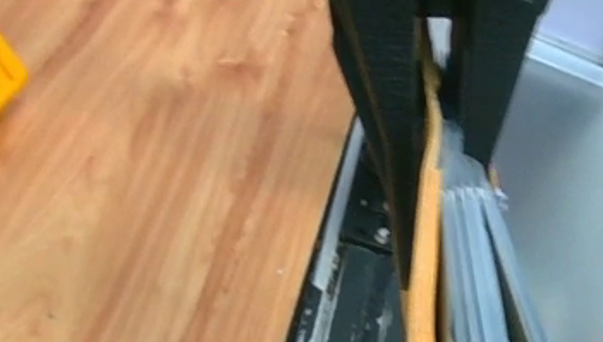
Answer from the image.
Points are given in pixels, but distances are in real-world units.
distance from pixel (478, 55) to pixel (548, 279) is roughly five hundred thirty-seven millimetres
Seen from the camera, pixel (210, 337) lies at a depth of five hundred thirty-four millimetres.
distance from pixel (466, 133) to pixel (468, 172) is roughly twelve millimetres
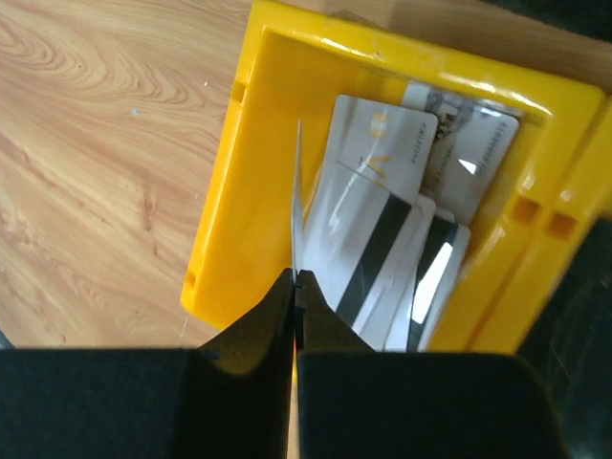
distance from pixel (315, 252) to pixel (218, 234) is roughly sixty-two millimetres
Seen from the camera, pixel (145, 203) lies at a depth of three hundred thirty-three millimetres.
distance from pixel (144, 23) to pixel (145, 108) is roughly sixty-one millimetres
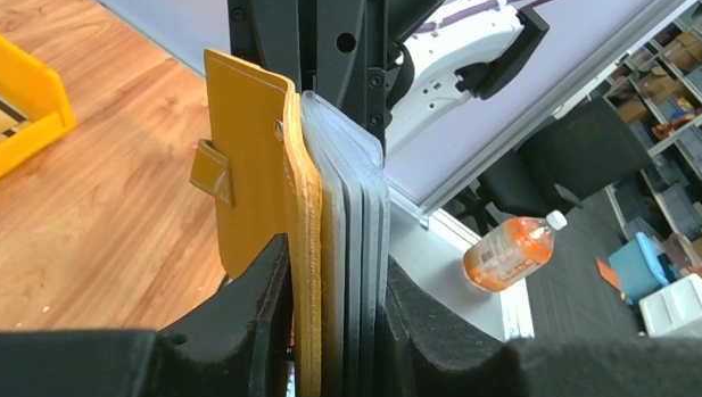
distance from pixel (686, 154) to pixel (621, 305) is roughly one thousand eight hundred forty millimetres
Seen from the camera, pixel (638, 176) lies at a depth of four thousand nine hundred forty-nine millimetres.
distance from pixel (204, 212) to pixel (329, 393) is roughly five hundred ninety-three millimetres
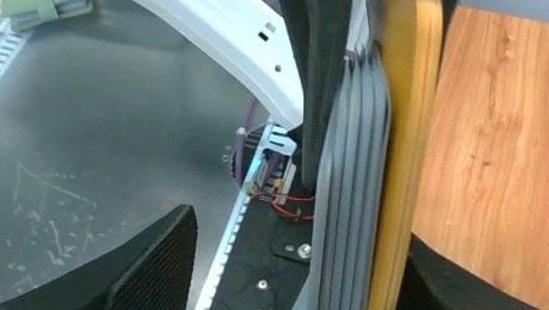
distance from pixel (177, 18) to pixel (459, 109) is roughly three hundred twenty-seven millimetres
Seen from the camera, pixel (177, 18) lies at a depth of four hundred three millimetres.
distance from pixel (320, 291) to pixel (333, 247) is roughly ten millimetres
